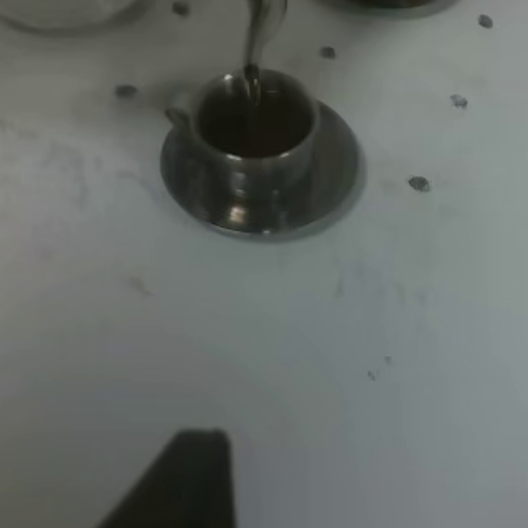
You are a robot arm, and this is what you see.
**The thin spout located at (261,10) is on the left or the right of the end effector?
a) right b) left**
b

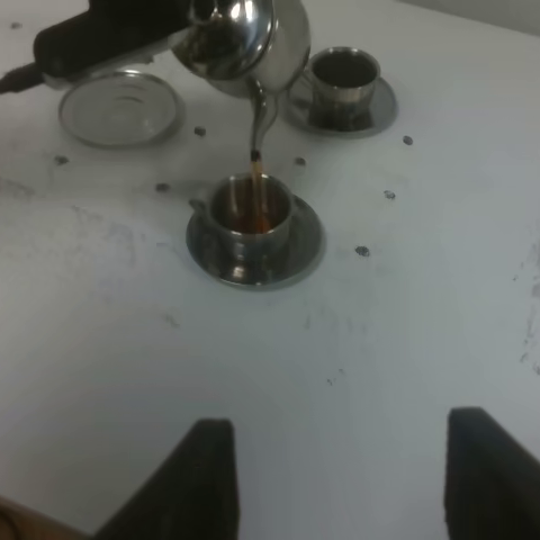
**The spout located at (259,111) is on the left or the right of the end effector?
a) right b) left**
b

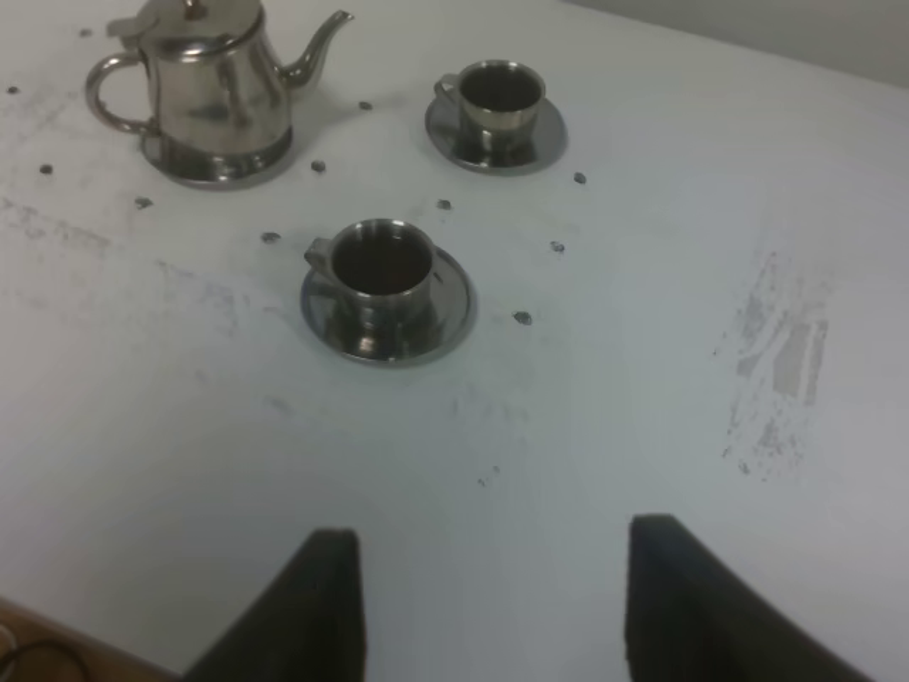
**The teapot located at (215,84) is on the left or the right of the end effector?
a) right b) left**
b

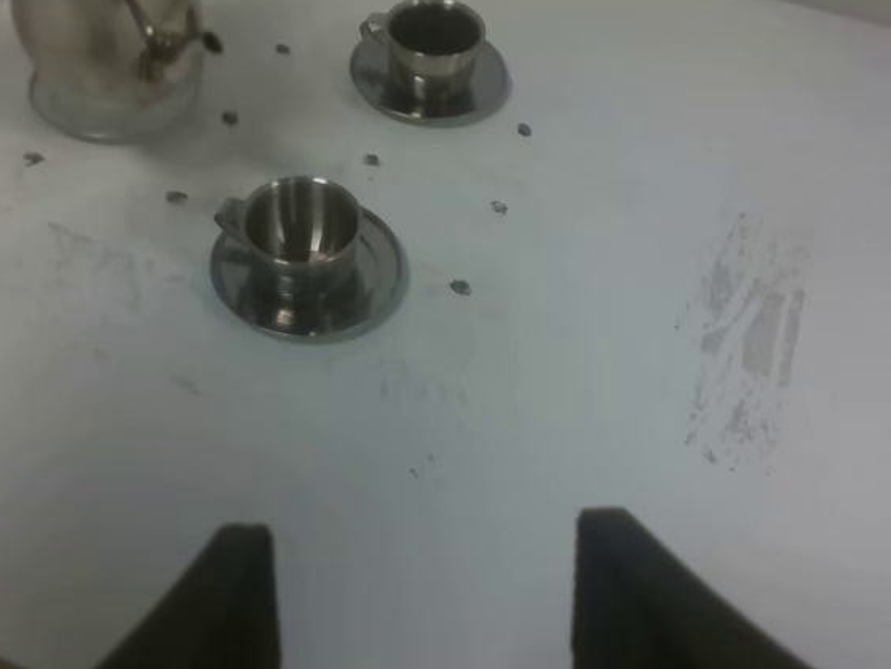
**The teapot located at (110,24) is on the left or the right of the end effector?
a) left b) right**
a

